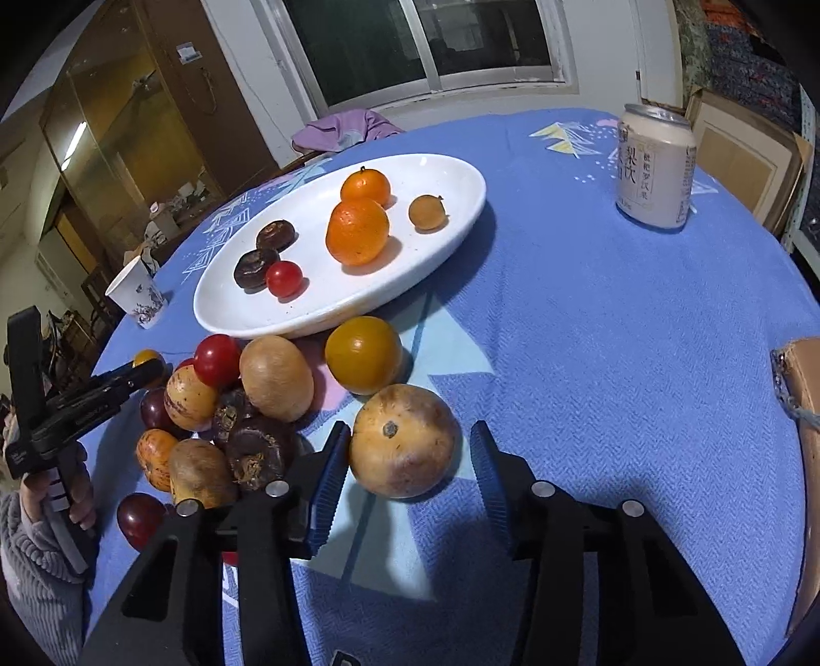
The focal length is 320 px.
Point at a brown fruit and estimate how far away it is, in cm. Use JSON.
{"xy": [405, 431], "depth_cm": 10.7}
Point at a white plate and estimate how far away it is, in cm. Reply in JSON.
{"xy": [414, 179], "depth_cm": 27.8}
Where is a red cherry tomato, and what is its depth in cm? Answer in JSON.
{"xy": [218, 352], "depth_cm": 14.4}
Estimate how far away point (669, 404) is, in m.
0.105
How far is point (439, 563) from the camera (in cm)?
9.8
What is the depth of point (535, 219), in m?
0.214
